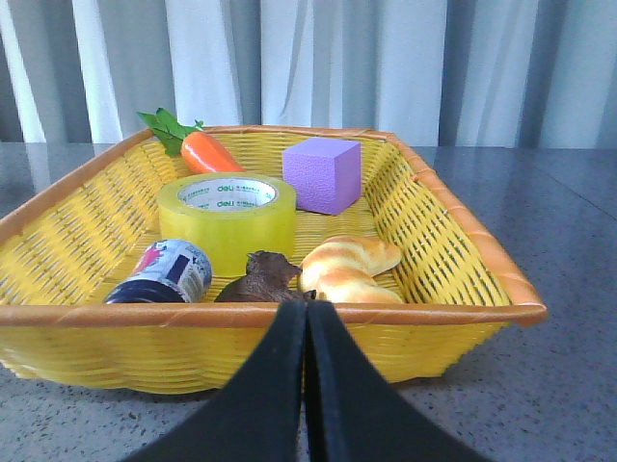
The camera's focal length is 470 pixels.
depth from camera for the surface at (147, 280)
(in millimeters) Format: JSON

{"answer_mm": 259}

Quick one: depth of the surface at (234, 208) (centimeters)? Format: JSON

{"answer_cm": 43.3}

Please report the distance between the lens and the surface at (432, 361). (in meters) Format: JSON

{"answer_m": 0.251}

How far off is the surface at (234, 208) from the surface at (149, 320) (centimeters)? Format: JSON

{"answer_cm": 23.6}

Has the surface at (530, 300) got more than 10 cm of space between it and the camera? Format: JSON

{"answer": true}

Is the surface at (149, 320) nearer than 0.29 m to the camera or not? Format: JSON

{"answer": true}

